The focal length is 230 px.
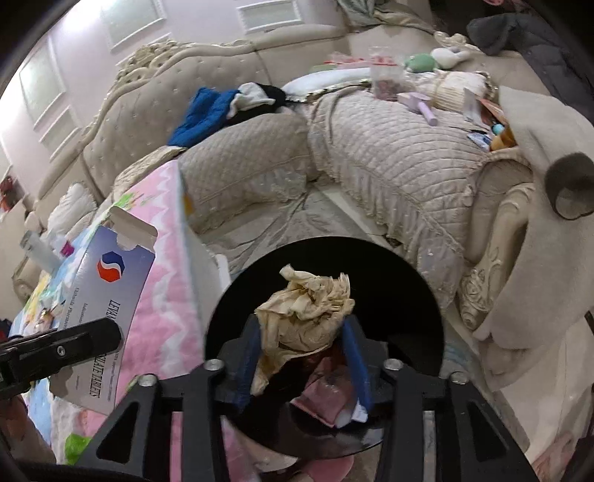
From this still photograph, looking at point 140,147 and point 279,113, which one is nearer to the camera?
point 279,113

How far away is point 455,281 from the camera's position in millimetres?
494

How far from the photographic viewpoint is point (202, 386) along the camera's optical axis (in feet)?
0.207

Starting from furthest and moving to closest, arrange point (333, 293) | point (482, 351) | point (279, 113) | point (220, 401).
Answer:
point (279, 113) > point (482, 351) > point (333, 293) > point (220, 401)

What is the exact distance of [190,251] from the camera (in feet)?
0.848

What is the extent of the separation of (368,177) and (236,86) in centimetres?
114.7

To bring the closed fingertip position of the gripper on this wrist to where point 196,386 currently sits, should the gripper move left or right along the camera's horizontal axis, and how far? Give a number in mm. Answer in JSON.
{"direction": "left", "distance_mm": 35}

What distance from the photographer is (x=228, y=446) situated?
0.113 metres

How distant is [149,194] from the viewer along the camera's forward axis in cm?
35.9

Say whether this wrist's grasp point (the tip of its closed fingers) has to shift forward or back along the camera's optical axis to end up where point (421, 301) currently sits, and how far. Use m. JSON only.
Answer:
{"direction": "forward", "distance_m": 0.041}

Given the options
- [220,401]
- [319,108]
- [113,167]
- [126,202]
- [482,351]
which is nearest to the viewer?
[220,401]

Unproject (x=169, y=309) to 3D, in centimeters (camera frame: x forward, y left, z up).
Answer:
(18.5, 12.0, -4.2)

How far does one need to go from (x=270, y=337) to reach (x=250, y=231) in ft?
3.090

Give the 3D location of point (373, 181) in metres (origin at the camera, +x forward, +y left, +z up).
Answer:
(0.703, -0.249, 0.275)

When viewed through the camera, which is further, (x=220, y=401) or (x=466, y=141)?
(x=466, y=141)

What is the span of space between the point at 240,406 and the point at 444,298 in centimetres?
63.6

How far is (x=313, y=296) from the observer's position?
12.5 centimetres

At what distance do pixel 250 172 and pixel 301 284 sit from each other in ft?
3.266

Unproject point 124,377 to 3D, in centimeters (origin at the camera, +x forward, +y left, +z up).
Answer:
(13.2, 14.5, -9.5)

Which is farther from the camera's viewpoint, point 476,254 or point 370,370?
point 476,254

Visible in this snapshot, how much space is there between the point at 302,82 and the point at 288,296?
4.709ft

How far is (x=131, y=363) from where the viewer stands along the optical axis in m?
0.140

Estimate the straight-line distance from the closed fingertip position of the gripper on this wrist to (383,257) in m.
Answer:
0.116

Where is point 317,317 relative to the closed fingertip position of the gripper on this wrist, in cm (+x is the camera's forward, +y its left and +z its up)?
(-0.9, -0.9, 0.8)

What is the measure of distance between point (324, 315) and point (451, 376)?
0.073 m

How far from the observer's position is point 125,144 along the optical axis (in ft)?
3.459

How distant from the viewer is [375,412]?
0.200 ft
